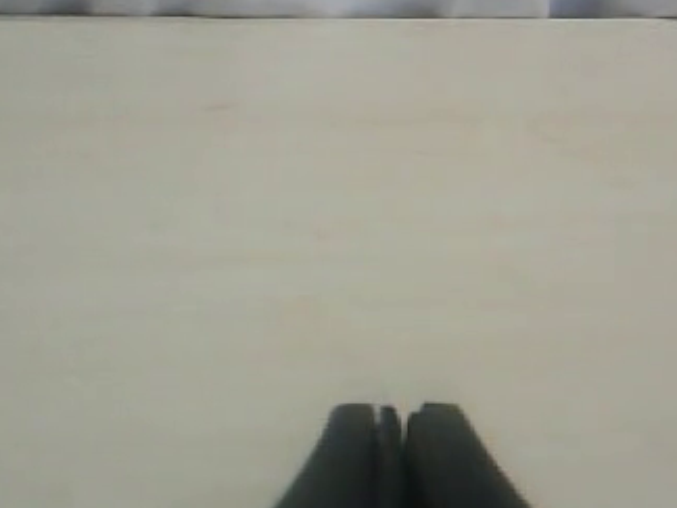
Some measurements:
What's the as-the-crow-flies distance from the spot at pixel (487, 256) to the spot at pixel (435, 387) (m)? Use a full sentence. The actual distance between the spot at pixel (487, 256) and the spot at pixel (435, 387) is close to 0.093 m.
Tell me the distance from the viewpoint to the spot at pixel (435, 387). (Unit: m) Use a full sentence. The distance between the lens and the spot at pixel (435, 387) is 0.392 m.
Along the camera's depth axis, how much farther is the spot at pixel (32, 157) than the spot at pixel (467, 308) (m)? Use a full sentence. Taking the spot at pixel (467, 308) as the reference, the spot at pixel (32, 157) is farther away by 0.090 m.
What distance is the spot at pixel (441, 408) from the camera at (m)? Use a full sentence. As far as I can tell, the spot at pixel (441, 408) is 0.381 m from the camera.
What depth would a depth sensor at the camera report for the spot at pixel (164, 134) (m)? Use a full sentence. As far as I can tell, the spot at pixel (164, 134) is 0.546 m from the camera.
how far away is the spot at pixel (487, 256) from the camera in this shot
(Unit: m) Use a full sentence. The spot at pixel (487, 256) lies at roughly 0.464 m from the camera.
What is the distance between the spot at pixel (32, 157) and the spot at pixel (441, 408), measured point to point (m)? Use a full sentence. The actual distance between the spot at pixel (32, 157) and the spot at pixel (441, 408) is close to 0.258 m.
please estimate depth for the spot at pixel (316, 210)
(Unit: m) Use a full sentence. The range from the camera to the spot at pixel (316, 210) is 0.491 m.
